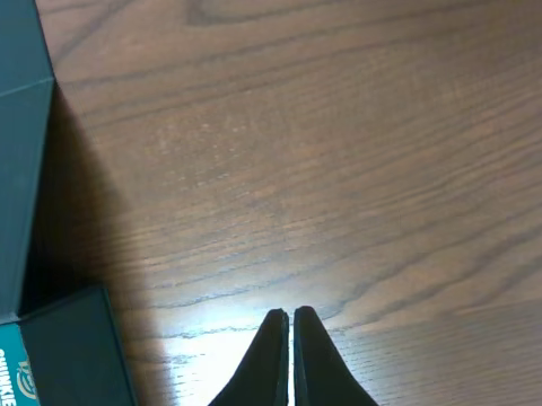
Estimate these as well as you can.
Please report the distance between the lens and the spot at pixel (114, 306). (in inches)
I'd estimate 11.9 inches.
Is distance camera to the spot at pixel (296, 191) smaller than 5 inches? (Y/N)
N
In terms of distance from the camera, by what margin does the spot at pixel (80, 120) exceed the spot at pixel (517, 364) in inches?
Around 1.9 inches, I think.
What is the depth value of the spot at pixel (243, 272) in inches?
Approximately 11.0 inches.
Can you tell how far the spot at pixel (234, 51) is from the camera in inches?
The depth is 10.5 inches.
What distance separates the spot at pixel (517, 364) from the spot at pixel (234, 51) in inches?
11.8 inches or so.
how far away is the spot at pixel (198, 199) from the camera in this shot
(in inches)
The spot at pixel (198, 199) sits about 11.1 inches away.
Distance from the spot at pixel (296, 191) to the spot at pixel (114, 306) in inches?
I'd say 6.9 inches.
